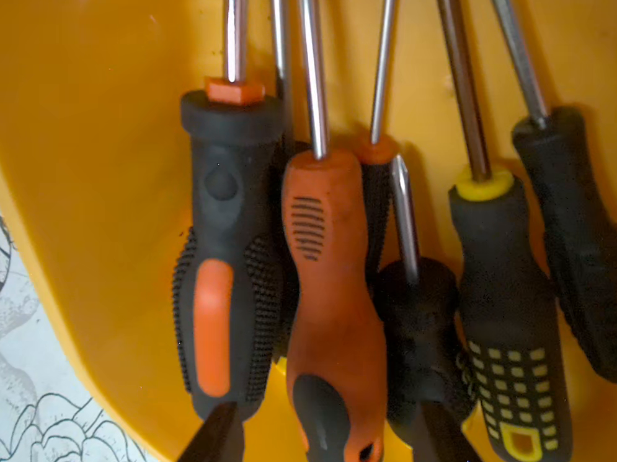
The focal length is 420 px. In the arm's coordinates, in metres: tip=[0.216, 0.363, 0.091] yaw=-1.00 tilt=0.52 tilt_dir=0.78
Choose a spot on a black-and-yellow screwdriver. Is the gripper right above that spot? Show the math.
Black-and-yellow screwdriver: at (508, 296)
Spot straight below the gripper: (337, 393)
Gap right in the picture ~ 0.045 m
Gap up in the picture ~ 0.026 m
Picture right, in the arm's axes = (cos(yaw), sin(yaw)) = (cos(-1.00), sin(-1.00)) = (0.540, -0.841)
Picture up, in the arm's axes = (-sin(yaw), cos(yaw)) = (0.841, 0.540)
Move = gap right * picture right + gap up * picture up = 0.045 * (0.540, -0.841) + 0.026 * (0.841, 0.540) = (0.046, -0.024) m
Goal = tip + move = (0.216, 0.363) + (0.046, -0.024) = (0.262, 0.339) m
Distance to move = sqrt(0.046**2 + (-0.024)**2) = 0.052 m
Lined up (within 0.02 m)? 0.052 >= 0.02, so no
